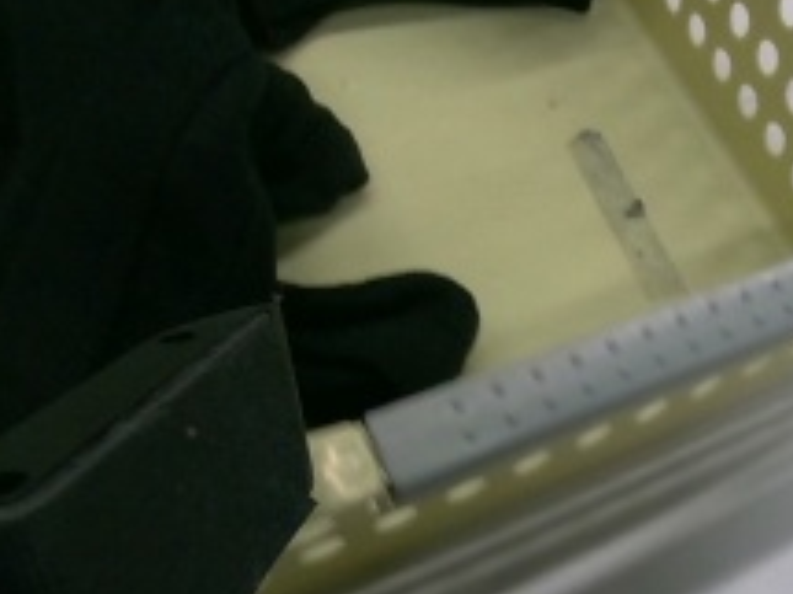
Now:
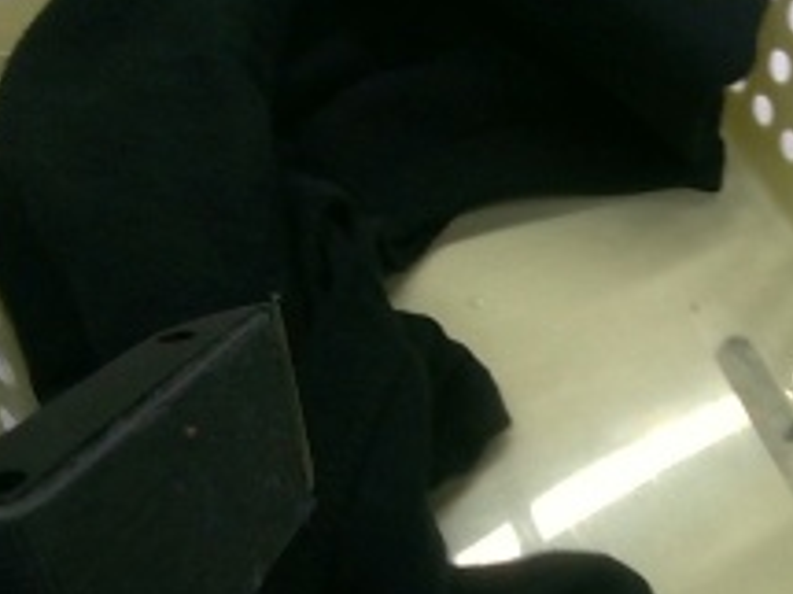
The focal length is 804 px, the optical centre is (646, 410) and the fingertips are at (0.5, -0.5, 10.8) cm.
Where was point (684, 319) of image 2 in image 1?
[542, 113]
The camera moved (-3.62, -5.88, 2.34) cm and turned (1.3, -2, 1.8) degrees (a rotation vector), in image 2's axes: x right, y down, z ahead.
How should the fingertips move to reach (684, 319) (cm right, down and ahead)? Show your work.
In image 1: (542, 113)
Lens distortion: small
Without the rotation = (542, 113) rotated by (-1.3, 2, -1.8) degrees = (562, 138)
Parallax in y = 138 - 319 = -181 px
Pixels from centre = 138 - 410 = -272 px
Depth = (focal length * move down - pixels from centre * move ahead) / parallax = (804 * (-5.88) - (-272) * 2.34) / (-181) = (-4727.52 - (-636.48)) / (-181) = -4091.04 / (-181) = 22.6 cm
Right of the camera = (x - centre x) * depth / focal length = (684 - 646) * 22.6 / 804 = 1.1 cm
Down from the camera = (y - centre y) * depth / focal length = (319 - 410) * 22.6 / 804 = -2.6 cm
Offset = (right, down, depth) - fingertips = (1.1, -2.6, 22.6) - (0.5, -0.5, 10.8) = (0.6, -2.1, 11.8) cm
If I closed now, would that point be between the fingertips? no
